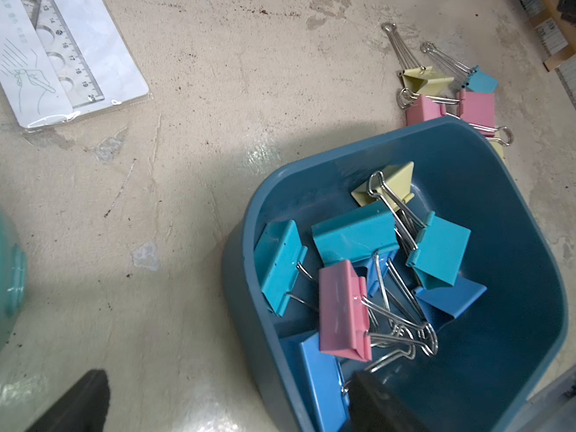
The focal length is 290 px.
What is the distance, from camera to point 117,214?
0.156 meters

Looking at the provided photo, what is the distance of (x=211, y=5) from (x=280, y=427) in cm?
28.5

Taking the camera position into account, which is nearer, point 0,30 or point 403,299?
point 0,30

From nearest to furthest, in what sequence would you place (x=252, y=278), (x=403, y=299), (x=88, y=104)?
(x=252, y=278), (x=88, y=104), (x=403, y=299)

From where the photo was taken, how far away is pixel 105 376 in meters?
0.085

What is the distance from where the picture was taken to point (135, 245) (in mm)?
157

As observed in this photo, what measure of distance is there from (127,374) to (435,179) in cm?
28.2

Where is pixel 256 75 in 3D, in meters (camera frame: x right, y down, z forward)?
(-0.027, -0.106, 0.238)

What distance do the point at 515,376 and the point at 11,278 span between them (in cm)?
28.7

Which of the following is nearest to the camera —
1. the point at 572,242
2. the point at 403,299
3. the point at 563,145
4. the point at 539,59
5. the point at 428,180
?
the point at 403,299

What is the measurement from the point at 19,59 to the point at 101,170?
0.073 m

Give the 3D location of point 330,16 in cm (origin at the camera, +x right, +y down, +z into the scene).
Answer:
(3.9, -18.7, 30.8)

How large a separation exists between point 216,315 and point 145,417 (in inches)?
2.33

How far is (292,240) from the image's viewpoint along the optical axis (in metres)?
0.204

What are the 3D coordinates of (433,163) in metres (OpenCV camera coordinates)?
(0.122, -0.042, 0.282)

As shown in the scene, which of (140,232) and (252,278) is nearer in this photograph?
(252,278)

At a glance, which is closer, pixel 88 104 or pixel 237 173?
pixel 88 104

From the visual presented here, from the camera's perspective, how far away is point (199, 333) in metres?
0.163

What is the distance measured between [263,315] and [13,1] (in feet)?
0.725

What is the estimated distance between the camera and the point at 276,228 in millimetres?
206

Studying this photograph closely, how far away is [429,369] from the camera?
238 mm

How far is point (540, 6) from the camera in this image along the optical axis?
0.584 metres

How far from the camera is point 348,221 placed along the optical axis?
21.9 cm
